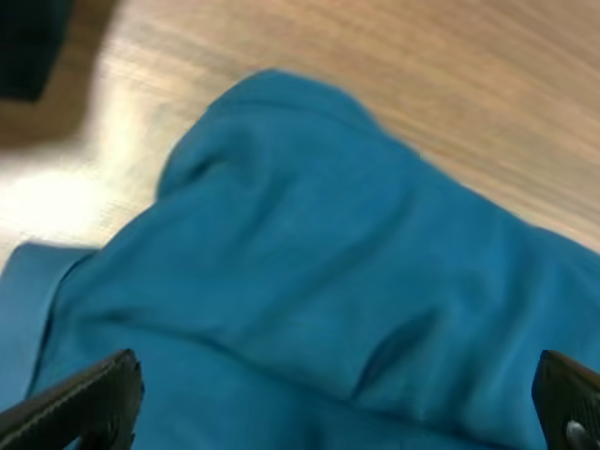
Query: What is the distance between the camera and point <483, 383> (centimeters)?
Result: 29.3 cm.
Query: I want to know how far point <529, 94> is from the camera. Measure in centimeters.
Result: 32.6 cm.
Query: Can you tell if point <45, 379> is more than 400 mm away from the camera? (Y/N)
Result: N.
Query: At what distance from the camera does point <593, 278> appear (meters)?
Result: 0.322 m.
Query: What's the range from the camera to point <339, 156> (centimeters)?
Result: 24.7 cm.
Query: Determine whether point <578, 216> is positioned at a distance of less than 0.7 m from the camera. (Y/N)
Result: Y.
